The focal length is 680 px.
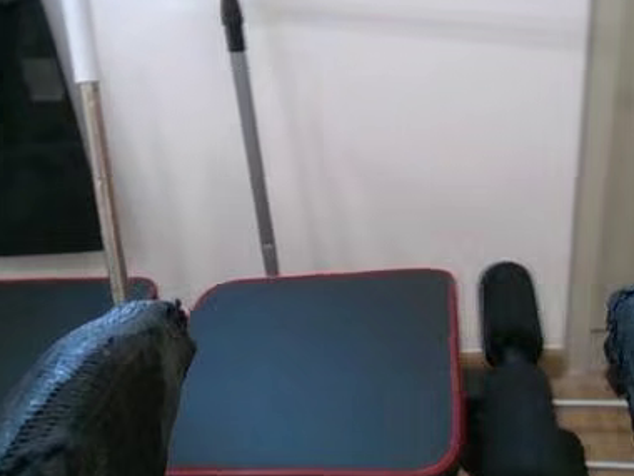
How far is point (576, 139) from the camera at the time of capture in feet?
2.987

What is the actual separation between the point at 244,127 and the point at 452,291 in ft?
1.123

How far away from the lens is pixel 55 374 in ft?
0.240

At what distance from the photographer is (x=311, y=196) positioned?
3.248 feet

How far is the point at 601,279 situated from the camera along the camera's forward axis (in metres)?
1.114

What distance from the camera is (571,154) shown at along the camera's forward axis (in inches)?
36.25

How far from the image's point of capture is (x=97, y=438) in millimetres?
70

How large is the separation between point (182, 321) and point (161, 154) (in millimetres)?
908

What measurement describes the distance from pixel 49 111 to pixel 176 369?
3.009ft

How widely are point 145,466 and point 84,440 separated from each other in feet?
0.057

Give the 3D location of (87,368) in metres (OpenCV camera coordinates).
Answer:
(-0.026, 0.015, 0.075)

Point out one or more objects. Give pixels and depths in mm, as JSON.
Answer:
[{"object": "slim pole", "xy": [87, 107], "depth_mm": 585}]

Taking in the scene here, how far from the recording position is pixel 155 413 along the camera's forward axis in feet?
0.285

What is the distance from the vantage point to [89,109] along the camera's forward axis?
586 mm

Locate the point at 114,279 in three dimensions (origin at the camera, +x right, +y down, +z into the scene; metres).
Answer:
(-0.188, 0.039, 0.623)
